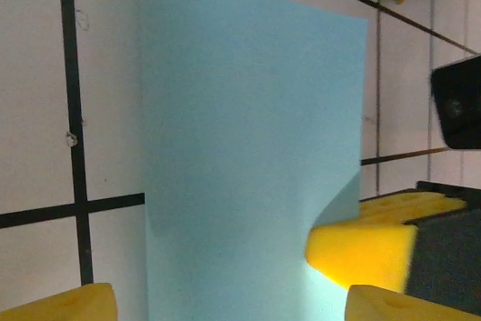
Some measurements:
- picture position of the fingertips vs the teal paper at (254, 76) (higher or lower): Lower
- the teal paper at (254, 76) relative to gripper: Right: 0.4 inches; up: 1.7 inches; forward: 2.8 inches
